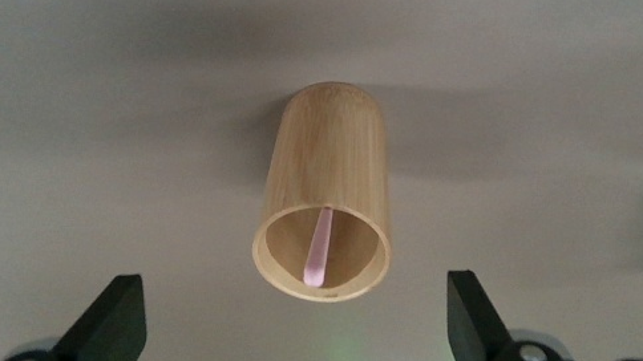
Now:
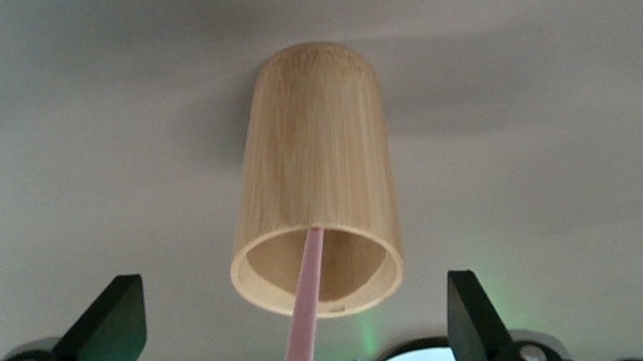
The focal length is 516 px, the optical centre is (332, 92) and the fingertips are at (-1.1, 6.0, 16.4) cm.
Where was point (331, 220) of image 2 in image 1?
[340, 203]
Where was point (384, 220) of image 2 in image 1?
[380, 216]
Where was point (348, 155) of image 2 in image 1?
[357, 164]
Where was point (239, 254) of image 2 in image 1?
[263, 225]
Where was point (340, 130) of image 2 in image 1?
[352, 146]
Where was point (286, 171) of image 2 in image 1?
[307, 168]
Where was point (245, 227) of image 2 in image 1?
[270, 206]
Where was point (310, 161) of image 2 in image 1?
[327, 162]
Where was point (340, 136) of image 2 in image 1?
[352, 150]
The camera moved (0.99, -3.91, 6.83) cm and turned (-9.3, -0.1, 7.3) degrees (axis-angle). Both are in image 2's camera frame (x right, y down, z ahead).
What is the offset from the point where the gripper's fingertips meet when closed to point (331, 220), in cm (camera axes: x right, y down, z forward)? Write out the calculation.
Match in image 1: (340, 203)
Lens distortion: small
Corrected for the turn = (340, 203) rotated by (9.3, 0.1, -7.3) degrees = (349, 116)
Shift in y = 116 - 220 = -104 px
Pixels from centre = 116 - 92 = 24 px
Depth = (focal length * move down - pixels from centre * move ahead) / shift = (516 * (-3.91) - 24 * 6.83) / (-104) = (-2017.56 - 163.92) / (-104) = -2181.48 / (-104) = 21.0 cm
Right of the camera = (x - centre x) * depth / focal length = (331 - 332) * 21.0 / 516 = 0.0 cm
Down from the camera = (y - centre y) * depth / focal length = (220 - 92) * 21.0 / 516 = 5.2 cm
From the fingertips = (right, down, depth) - fingertips = (0.0, 5.2, 21.0) - (-1.1, 6.0, 16.4) = (1.1, -0.8, 4.6) cm
Would closing now pinch that exact spot? no
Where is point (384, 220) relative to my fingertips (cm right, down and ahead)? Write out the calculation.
Match in image 1: (380, 216)
Lens distortion: small
Corrected for the turn = (380, 216) rotated by (9.3, 0.1, -7.3) degrees = (389, 123)
Shift in y = 123 - 220 = -97 px
Pixels from centre = 123 - 92 = 31 px
Depth = (focal length * move down - pixels from centre * move ahead) / shift = (516 * (-3.91) - 31 * 6.83) / (-97) = (-2017.56 - 211.73) / (-97) = -2229.29 / (-97) = 23.0 cm
Right of the camera = (x - centre x) * depth / focal length = (384 - 332) * 23.0 / 516 = 2.3 cm
Down from the camera = (y - centre y) * depth / focal length = (220 - 92) * 23.0 / 516 = 5.7 cm
From the fingertips = (right, down, depth) - fingertips = (2.3, 5.7, 23.0) - (-1.1, 6.0, 16.4) = (3.4, -0.3, 6.6) cm
Would closing now pinch that exact spot? no
